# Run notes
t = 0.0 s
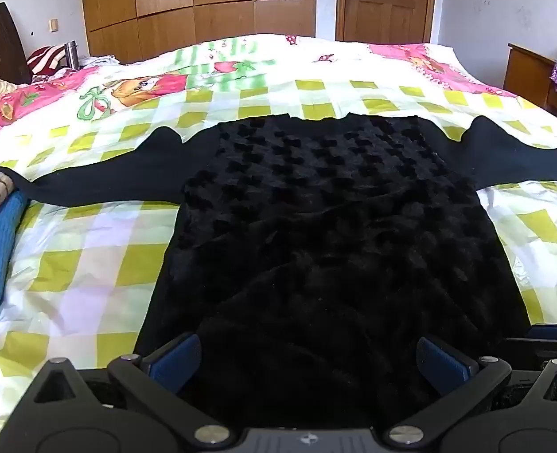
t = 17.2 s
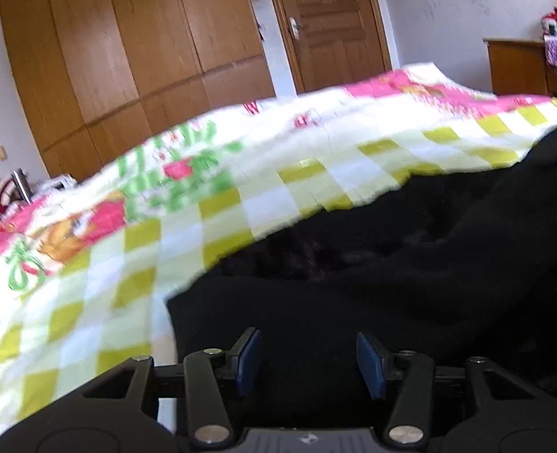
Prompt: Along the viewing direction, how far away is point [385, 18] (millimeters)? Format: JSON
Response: {"result_mm": 2443}

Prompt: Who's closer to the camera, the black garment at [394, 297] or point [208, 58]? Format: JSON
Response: {"result": "black garment at [394, 297]"}

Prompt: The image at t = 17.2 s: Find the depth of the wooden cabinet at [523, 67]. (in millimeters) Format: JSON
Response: {"result_mm": 967}

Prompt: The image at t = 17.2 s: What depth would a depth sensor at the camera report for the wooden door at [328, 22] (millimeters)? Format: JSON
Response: {"result_mm": 2391}

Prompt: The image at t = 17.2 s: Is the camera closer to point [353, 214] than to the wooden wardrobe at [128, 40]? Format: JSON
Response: {"result": true}

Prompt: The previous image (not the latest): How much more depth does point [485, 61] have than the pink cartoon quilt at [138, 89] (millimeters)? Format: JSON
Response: {"result_mm": 1271}

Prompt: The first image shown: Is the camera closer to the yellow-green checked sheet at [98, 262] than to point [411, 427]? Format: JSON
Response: {"result": false}

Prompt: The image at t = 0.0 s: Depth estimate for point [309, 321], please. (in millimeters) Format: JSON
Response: {"result_mm": 218}

